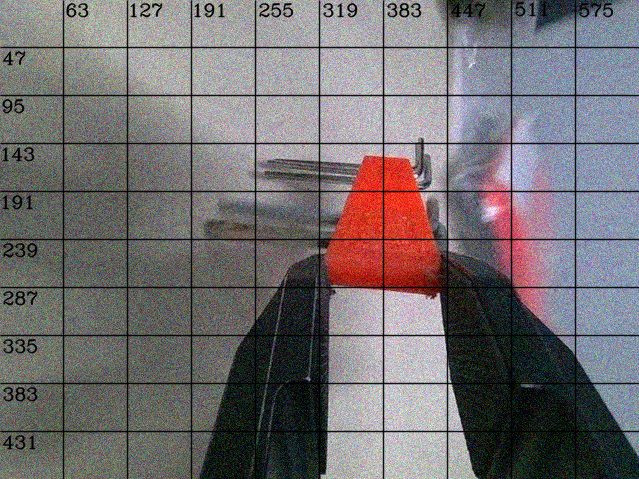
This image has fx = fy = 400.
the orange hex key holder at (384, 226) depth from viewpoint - 101 millimeters
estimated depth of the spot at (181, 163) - 110 millimeters
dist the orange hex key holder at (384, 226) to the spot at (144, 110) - 70 millimeters
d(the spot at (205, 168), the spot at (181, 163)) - 8 millimeters
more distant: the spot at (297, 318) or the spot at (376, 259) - the spot at (376, 259)
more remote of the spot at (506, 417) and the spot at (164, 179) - the spot at (164, 179)
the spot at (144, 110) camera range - 103 millimeters
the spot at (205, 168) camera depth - 116 millimeters
